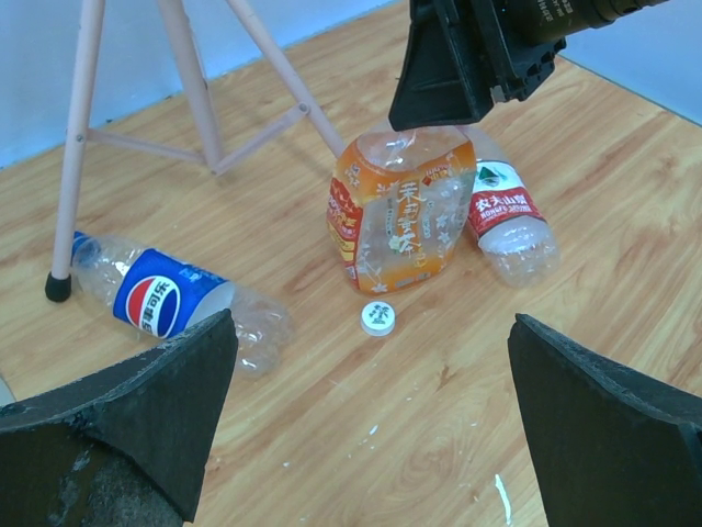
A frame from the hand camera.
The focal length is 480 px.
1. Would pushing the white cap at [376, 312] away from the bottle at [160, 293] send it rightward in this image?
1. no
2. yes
2. yes
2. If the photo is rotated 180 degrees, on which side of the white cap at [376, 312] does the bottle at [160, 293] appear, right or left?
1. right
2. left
1. right
